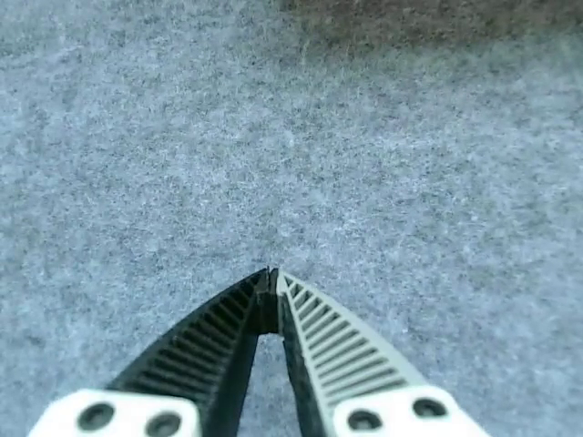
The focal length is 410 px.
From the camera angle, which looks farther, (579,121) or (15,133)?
(15,133)

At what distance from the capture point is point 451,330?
0.433 feet

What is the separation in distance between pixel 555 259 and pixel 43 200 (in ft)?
0.594

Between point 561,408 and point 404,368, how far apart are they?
0.076 metres

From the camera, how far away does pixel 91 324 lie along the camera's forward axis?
14.6 cm

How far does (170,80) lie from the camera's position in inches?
6.22

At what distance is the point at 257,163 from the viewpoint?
14.9 centimetres

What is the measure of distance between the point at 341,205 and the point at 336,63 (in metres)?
0.053

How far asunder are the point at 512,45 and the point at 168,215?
136 mm

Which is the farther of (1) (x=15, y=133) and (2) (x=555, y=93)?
(1) (x=15, y=133)

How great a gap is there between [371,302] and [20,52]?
17.3 centimetres

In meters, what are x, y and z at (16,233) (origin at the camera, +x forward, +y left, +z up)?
(0.156, 0.104, -0.006)

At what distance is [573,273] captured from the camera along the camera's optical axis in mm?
130

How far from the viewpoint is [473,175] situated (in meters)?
0.138

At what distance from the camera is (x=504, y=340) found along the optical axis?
130 millimetres

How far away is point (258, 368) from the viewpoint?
0.450 feet

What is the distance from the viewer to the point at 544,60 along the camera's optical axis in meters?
0.141

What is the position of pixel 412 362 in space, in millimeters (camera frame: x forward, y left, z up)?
(132, -39, -46)

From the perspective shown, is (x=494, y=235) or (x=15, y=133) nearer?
(x=494, y=235)

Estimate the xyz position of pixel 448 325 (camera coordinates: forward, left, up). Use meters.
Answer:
(0.132, -0.051, -0.034)

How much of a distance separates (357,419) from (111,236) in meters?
0.113
